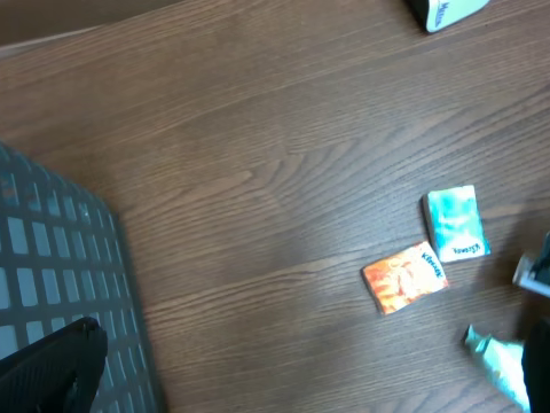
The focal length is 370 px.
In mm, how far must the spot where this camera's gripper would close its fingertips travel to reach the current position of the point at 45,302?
242

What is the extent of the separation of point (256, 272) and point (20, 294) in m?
0.228

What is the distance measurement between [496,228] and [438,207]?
0.077 meters

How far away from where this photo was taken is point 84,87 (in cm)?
50.6

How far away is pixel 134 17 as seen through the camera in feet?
1.680

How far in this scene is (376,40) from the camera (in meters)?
0.448

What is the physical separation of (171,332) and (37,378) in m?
0.382

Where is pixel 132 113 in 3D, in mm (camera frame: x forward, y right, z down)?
(487, -180, -119)

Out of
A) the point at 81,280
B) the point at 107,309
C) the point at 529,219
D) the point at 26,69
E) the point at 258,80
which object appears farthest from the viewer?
the point at 26,69

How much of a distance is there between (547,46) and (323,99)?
269 millimetres

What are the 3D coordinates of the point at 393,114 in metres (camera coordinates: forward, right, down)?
(0.428, 0.140, -0.108)

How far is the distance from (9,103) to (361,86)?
465 millimetres

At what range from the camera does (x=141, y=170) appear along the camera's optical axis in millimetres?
471

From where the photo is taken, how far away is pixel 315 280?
1.351 feet

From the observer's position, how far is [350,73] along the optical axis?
446 millimetres

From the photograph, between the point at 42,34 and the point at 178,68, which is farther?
the point at 42,34

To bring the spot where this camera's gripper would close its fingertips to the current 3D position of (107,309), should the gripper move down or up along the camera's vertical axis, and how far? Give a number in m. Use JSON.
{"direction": "down", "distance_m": 0.060}

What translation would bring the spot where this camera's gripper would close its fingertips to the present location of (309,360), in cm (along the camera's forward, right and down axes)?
(30.4, 3.2, 13.2)

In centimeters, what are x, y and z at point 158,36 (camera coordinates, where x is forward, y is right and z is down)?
(50.0, -15.2, -22.4)

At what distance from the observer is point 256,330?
0.414m

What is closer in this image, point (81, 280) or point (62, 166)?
point (81, 280)

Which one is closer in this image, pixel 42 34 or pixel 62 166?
pixel 62 166

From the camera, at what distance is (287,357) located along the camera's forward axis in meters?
0.403

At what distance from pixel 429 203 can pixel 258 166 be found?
197 mm

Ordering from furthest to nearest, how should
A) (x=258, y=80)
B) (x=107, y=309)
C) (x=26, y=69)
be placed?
(x=26, y=69)
(x=258, y=80)
(x=107, y=309)

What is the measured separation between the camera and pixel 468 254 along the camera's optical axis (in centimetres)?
36.0

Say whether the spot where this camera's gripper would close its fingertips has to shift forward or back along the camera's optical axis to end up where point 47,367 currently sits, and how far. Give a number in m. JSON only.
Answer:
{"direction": "back", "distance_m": 0.021}
